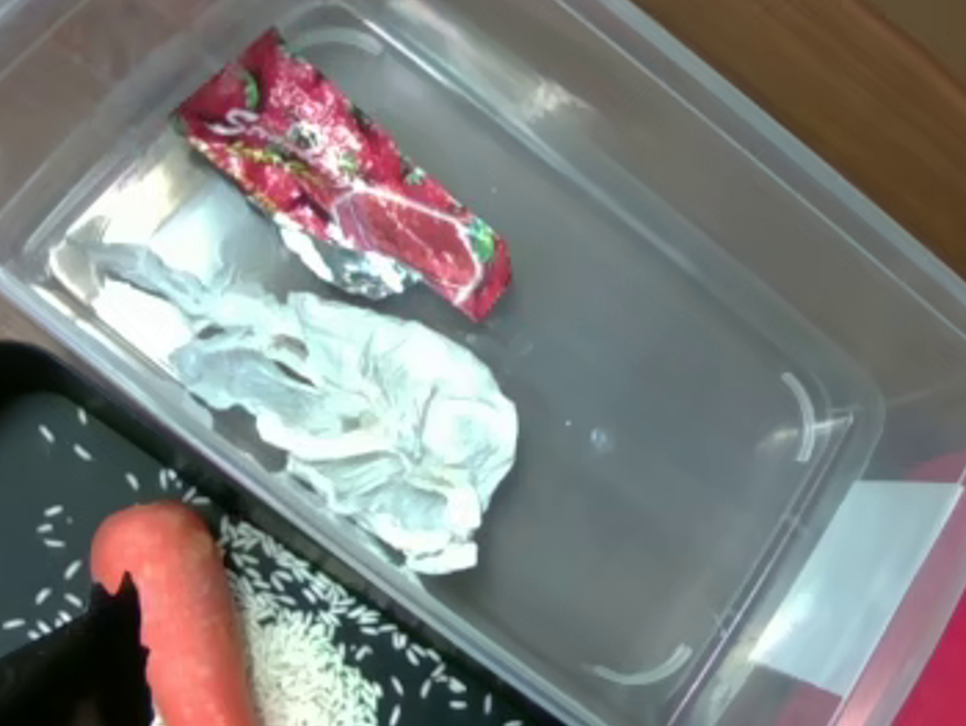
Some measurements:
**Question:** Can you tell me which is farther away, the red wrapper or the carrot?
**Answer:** the red wrapper

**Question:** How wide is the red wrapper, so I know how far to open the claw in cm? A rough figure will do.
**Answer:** 5 centimeters

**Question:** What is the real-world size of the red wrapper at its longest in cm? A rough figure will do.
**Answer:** 14 centimeters

